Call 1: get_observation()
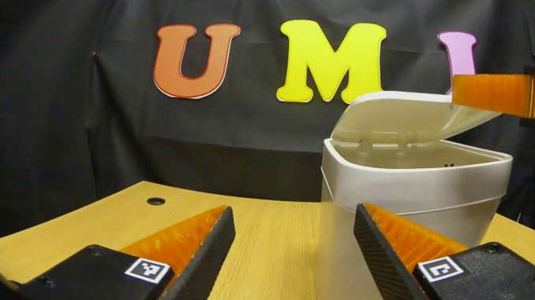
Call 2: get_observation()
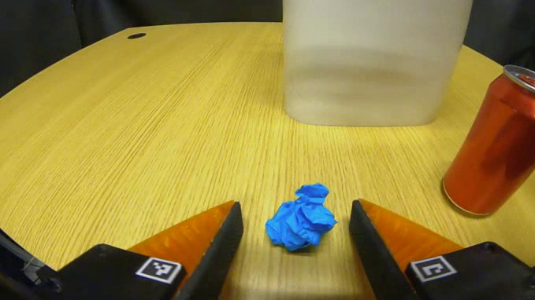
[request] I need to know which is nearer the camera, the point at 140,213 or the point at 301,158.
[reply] The point at 140,213.
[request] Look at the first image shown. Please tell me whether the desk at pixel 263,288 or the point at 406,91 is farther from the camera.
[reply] The point at 406,91.
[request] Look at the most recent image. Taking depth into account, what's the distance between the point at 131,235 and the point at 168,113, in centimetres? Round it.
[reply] 16 cm.
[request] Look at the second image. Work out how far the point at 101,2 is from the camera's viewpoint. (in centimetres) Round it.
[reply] 58 cm.
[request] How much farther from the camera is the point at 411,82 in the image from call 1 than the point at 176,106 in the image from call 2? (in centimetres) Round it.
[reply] 42 cm.
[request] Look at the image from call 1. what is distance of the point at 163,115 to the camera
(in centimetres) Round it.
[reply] 75 cm.
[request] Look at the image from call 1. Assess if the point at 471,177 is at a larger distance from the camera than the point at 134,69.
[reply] No.
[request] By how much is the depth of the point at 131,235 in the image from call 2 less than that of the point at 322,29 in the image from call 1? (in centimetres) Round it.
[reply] 55 cm.
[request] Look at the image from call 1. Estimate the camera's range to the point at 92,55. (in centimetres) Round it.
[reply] 68 cm.
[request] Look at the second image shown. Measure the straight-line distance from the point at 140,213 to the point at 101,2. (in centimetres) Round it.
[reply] 88 cm.
